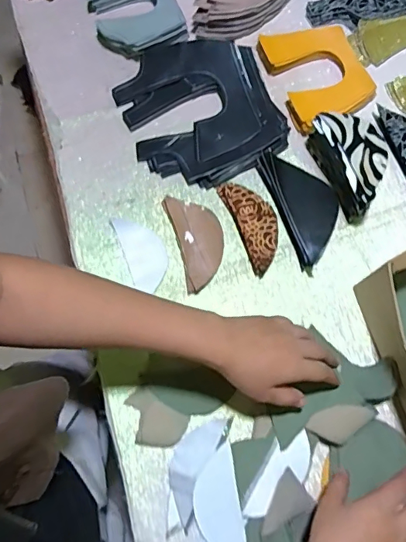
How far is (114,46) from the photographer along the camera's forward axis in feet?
2.07

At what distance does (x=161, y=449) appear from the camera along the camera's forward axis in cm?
53.2

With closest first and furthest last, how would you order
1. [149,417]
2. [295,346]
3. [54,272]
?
1. [54,272]
2. [295,346]
3. [149,417]

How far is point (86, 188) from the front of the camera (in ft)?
1.96

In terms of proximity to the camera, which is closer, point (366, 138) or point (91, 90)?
point (366, 138)

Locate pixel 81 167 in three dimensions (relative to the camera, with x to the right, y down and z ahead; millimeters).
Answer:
(-153, -135, 605)

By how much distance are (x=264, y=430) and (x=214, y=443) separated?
5.2 centimetres

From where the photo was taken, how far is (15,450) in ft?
1.00

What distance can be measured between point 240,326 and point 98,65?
0.42 meters

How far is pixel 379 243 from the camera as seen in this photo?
1.944 feet

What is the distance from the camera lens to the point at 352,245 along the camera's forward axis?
1.923 feet

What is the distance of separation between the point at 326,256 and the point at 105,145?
0.31 m

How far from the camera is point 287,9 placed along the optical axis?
682 mm

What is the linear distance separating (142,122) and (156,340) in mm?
327

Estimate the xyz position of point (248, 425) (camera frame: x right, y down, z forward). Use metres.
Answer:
(0.049, 0.154, 0.533)

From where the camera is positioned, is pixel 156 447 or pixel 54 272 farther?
pixel 156 447

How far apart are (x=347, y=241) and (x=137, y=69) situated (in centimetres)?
36.3

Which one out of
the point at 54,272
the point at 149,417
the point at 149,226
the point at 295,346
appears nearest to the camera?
the point at 54,272

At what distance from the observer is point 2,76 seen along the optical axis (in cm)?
138.6

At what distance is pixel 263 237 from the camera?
0.57 metres

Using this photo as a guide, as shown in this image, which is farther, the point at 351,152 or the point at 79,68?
the point at 79,68

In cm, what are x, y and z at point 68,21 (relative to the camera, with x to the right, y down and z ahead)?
(-19.7, -36.6, 66.1)

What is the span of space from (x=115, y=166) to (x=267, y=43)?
0.27 metres
